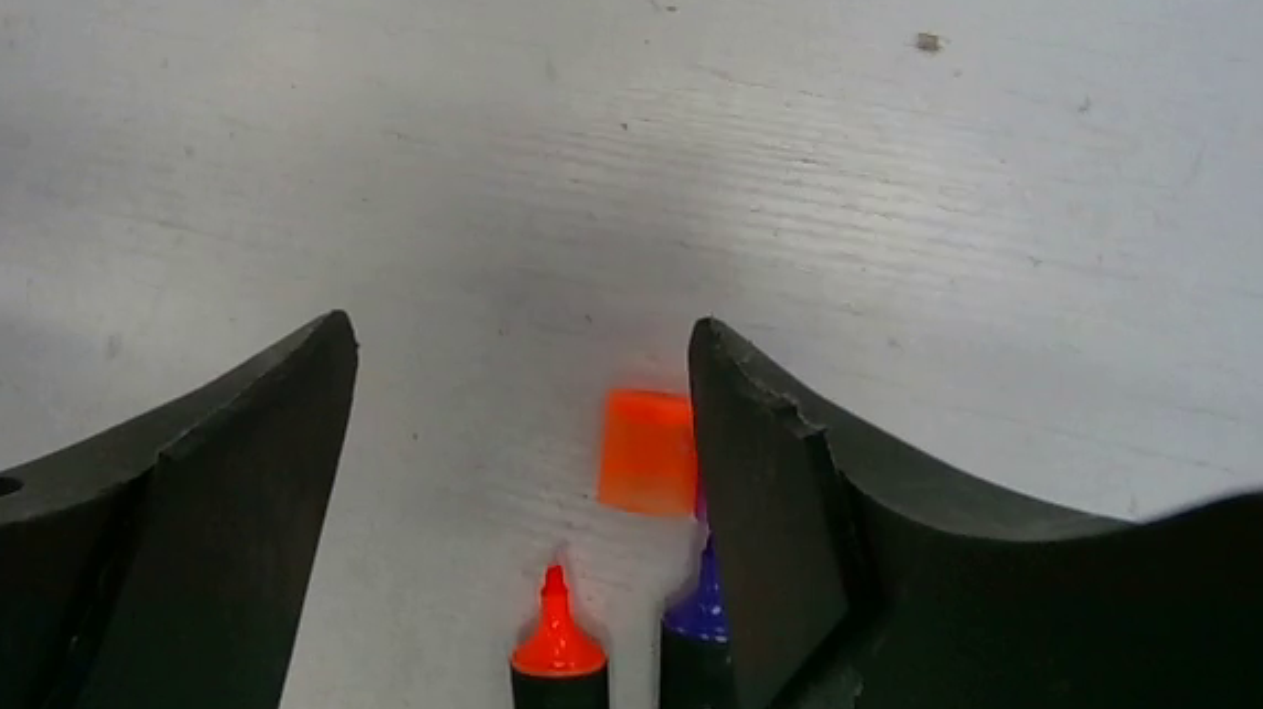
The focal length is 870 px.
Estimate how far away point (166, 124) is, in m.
0.258
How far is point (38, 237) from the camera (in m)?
0.265
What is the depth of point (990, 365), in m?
0.233
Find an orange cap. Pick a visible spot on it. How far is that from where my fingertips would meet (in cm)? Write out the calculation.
Where the fingertips would meet: pixel (520, 339), depth ~ 14.9 cm
Orange cap: pixel (648, 456), depth ~ 23.3 cm
Forward = object depth - fingertip depth = 23.3 - 14.9 = 8.4 cm
Right of the fingertips ~ 3.1 cm
Down from the fingertips ~ 4.1 cm
Distance = sqrt(forward**2 + right**2 + down**2) = sqrt(8.4**2 + 3.1**2 + 4.1**2) = 9.8 cm
